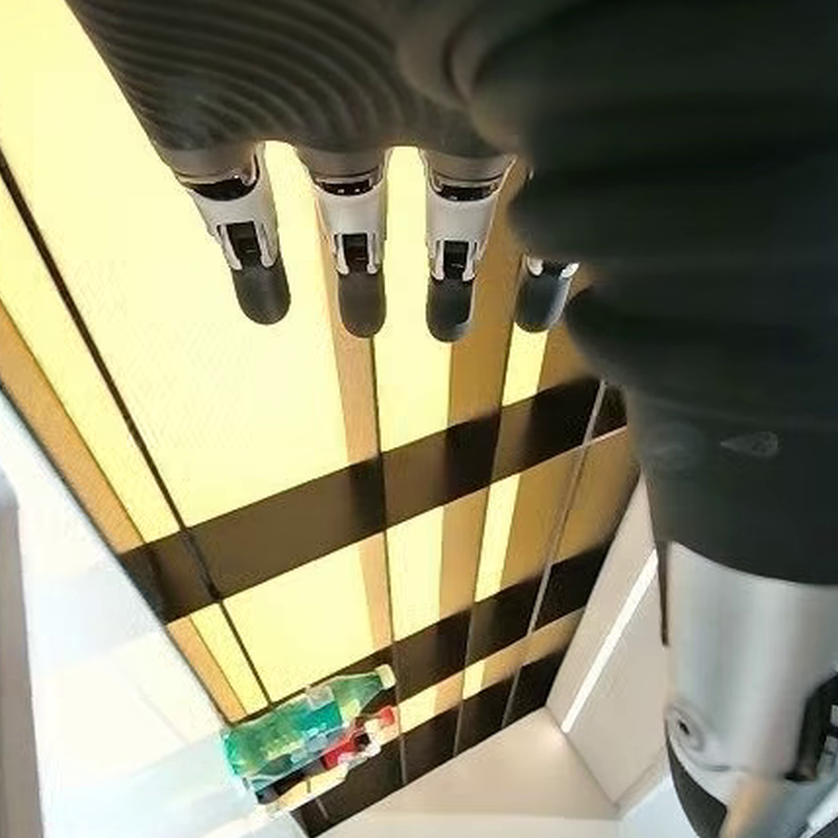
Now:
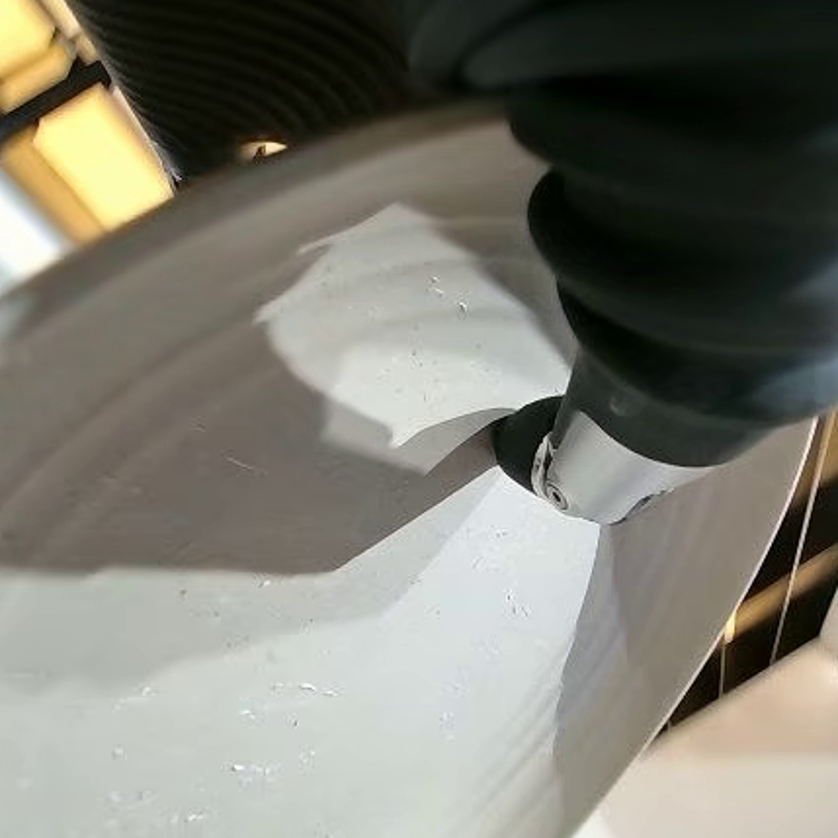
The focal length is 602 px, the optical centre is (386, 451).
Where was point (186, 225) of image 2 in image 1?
moved
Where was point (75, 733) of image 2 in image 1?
out of view
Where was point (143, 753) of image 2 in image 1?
out of view
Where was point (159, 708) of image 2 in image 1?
out of view
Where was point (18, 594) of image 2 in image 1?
out of view
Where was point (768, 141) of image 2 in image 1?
on the gripper
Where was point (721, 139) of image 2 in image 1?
on the gripper
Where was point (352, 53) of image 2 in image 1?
on the gripper
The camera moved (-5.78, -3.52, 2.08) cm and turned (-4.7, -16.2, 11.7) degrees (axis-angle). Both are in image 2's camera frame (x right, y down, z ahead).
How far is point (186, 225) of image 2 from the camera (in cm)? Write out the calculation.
Same point in image 1: it moved, so can't triangulate
Estimated depth ≈ 5.6 cm
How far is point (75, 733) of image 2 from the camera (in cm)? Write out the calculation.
Same point in image 1: out of view, so can't triangulate
Estimated depth ≈ 10.9 cm
